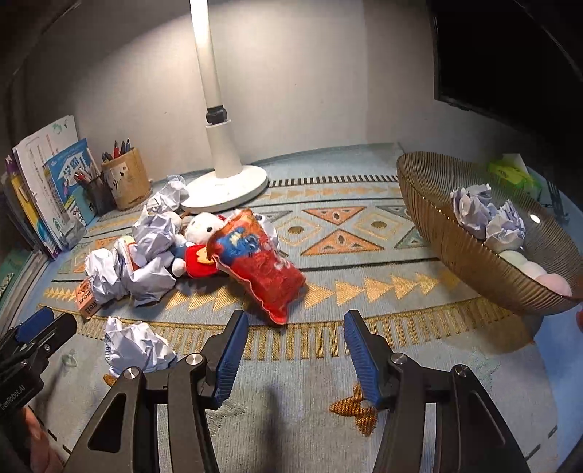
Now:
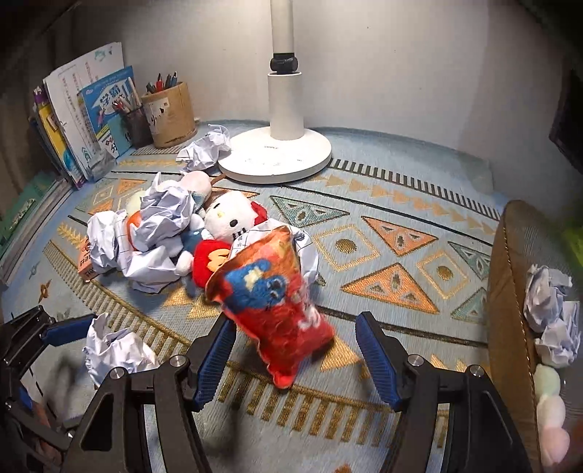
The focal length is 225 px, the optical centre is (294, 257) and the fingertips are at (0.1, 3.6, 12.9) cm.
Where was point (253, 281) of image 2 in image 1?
[235, 240]
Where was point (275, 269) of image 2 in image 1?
[248, 231]
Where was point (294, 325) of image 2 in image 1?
[271, 267]
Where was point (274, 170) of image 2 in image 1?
[227, 198]
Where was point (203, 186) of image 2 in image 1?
[175, 220]
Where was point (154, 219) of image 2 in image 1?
[149, 236]
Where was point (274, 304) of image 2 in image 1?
[254, 251]
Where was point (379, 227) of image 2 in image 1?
[317, 212]
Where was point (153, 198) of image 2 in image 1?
[144, 224]
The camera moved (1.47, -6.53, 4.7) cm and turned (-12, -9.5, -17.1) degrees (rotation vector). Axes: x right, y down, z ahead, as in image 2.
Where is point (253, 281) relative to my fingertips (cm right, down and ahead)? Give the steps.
In image 1: (235, 240)
Lens distortion: small
Corrected for the turn = (235, 240) rotated by (12, 9.5, 17.1) degrees = (286, 181)
Parallax in y = 181 - 281 = -100 px
Pixels from centre = 181 - 257 = -76 px
Depth = (focal length * move down - pixels from centre * move ahead) / parallax = (225 * (-6.53) - (-76) * 4.7) / (-100) = (-1469.25 - (-357.2)) / (-100) = -1112.05 / (-100) = 11.1 cm
Right of the camera = (x - centre x) * depth / focal length = (253 - 294) * 11.1 / 225 = -2.0 cm
Down from the camera = (y - centre y) * depth / focal length = (281 - 257) * 11.1 / 225 = 1.2 cm
From the fingertips = (right, down, depth) - fingertips = (-2.0, 1.2, 11.1) - (0.1, 3.6, 12.9) = (-2.1, -2.4, -1.8) cm
Between the fingers? no
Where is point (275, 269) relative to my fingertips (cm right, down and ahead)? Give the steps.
In image 1: (248, 231)
Lens distortion: small
Corrected for the turn = (248, 231) rotated by (12, 9.5, 17.1) degrees = (301, 175)
Parallax in y = 175 - 269 = -94 px
Pixels from centre = 175 - 257 = -82 px
Depth = (focal length * move down - pixels from centre * move ahead) / parallax = (225 * (-6.53) - (-82) * 4.7) / (-94) = (-1469.25 - (-385.4)) / (-94) = -1083.85 / (-94) = 11.5 cm
Right of the camera = (x - centre x) * depth / focal length = (275 - 294) * 11.5 / 225 = -1.0 cm
Down from the camera = (y - centre y) * depth / focal length = (269 - 257) * 11.5 / 225 = 0.6 cm
From the fingertips = (right, down, depth) - fingertips = (-1.0, 0.6, 11.5) - (0.1, 3.6, 12.9) = (-1.1, -3.0, -1.4) cm
Between the fingers? no
